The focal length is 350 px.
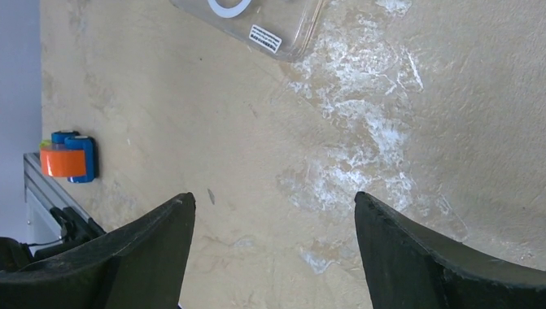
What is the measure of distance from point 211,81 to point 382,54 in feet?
0.482

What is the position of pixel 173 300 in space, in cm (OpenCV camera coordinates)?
(-3.4, 5.0, 12.0)

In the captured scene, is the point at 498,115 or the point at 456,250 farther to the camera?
the point at 498,115

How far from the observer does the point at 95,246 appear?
0.303 ft

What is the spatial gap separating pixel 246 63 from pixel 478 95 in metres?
0.158

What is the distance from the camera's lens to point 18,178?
0.655 metres

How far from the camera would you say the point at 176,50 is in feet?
1.048

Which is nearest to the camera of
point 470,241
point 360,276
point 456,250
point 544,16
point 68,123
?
point 456,250

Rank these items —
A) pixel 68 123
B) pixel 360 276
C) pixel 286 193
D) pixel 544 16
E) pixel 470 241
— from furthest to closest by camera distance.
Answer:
pixel 68 123
pixel 286 193
pixel 360 276
pixel 470 241
pixel 544 16

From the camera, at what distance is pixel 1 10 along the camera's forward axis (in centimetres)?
54.4

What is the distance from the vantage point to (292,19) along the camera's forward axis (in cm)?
23.2

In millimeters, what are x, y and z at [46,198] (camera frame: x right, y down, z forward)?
(-388, 75, 602)

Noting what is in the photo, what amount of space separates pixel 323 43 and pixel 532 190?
0.446 ft

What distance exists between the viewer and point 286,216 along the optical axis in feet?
0.840

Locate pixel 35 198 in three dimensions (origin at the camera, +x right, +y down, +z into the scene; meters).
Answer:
(-0.433, 0.081, 0.640)

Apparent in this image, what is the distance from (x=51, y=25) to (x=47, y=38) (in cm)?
2.6

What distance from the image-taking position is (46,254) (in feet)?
1.436

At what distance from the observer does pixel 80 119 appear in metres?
0.479

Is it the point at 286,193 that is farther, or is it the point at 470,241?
the point at 286,193

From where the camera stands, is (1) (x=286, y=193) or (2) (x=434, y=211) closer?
(2) (x=434, y=211)

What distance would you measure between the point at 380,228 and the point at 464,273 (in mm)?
46

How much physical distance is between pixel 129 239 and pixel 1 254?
0.400 meters

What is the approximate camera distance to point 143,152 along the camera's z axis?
1.238ft
